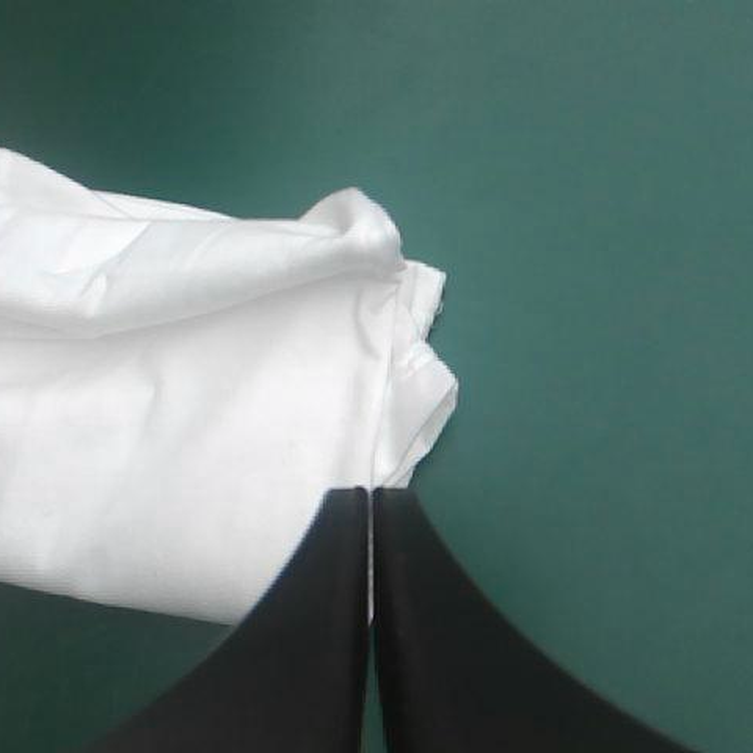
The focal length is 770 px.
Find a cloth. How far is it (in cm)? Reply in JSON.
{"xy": [118, 392], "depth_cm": 28.6}
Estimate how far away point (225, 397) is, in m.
0.281
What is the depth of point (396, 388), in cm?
28.2
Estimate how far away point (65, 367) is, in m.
0.292
